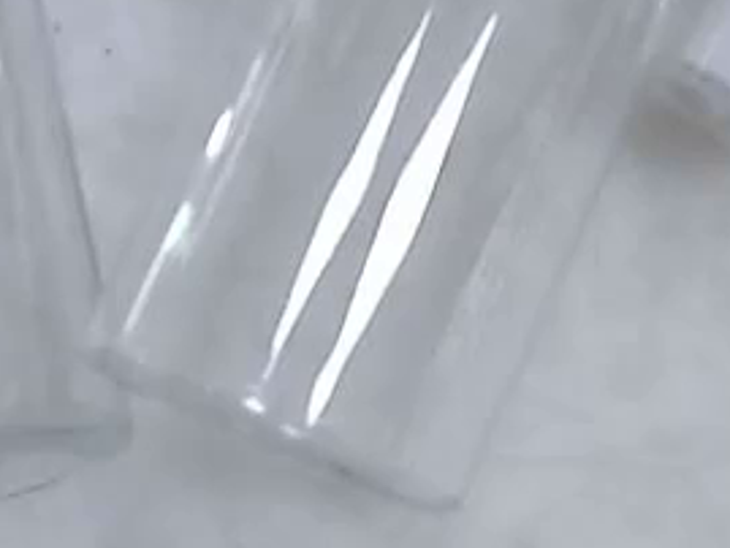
Q1. Camera-to-spot at pixel <313, 424> range, in millimetres? Answer in JSON.
A1. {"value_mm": 149}

Q2. Guess how far the spot at pixel <573, 185> is from the lens. Report lengths in millimetres. Answer in JSON.
A2. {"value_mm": 149}

Q3. How far away does the spot at pixel <668, 321> sit from the point where this was shot, in millimetres? Answer in JSON.
A3. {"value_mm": 142}

Q4. Identify whichever of the spot at pixel <611, 402> and the spot at pixel <23, 123> lies farther from the camera. Answer in JSON.
A4. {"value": "spot at pixel <23, 123>"}

Q5. Taking depth into account, what's the distance between the spot at pixel <313, 424> and the spot at pixel <611, 402>, in millimetres? Answer in JSON.
A5. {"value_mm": 36}

Q6. Work out how far the spot at pixel <47, 324> is from the camera's viewpoint. Report lengths in millimetres. Answer in JSON.
A6. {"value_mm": 162}

Q7. Where along the depth axis is the spot at pixel <142, 66>, counting from the camera, in millimetres? Answer in JSON.
A7. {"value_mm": 169}

